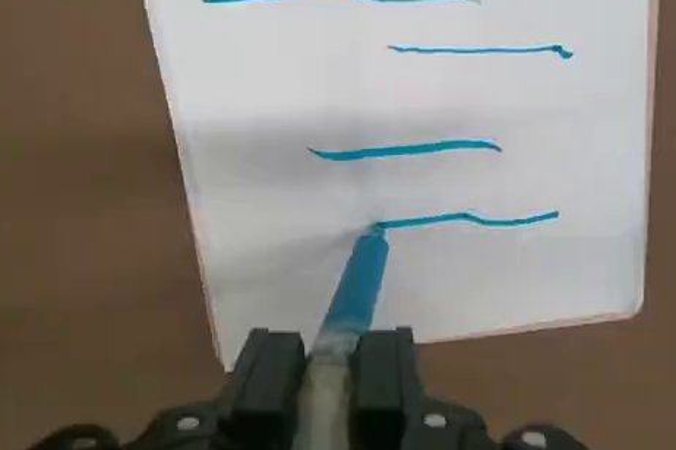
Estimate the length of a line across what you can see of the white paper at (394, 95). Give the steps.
True size ≈ 22.1 cm
Opposite edges: (166, 95), (648, 95)
Apparent size = 648 − 166 = 482 px
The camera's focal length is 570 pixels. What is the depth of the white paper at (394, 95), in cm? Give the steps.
Depth = focal length × true size ÷ apparent size = 570 × 22.1 ÷ 482 = 26.1 cm
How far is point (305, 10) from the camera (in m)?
0.24
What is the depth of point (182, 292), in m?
0.27
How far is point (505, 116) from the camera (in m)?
0.26
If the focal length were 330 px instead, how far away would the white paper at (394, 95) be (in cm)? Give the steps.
Depth = focal length × true size ÷ apparent size = 330 × 22.1 ÷ 482 = 15.1 cm
